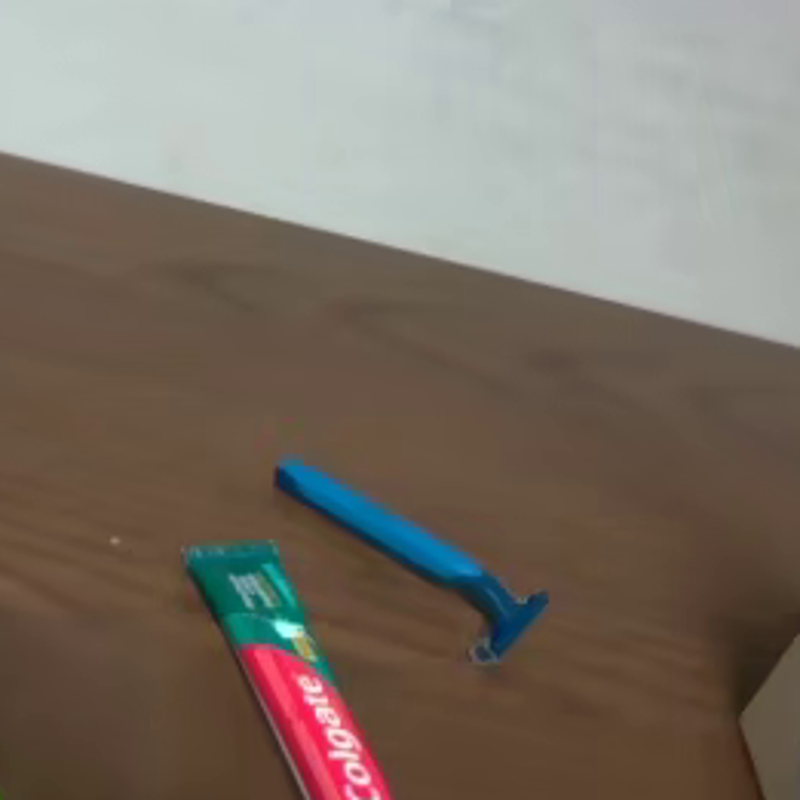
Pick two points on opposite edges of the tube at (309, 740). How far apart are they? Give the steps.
Actual span ≈ 2.1 cm
Edges: (285, 753), (351, 721)
Apparent span = √((351 - 285)² + (753 - 721)²) = 73 px
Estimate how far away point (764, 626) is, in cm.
40.0
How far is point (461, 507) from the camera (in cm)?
41.7
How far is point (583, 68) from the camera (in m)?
0.558
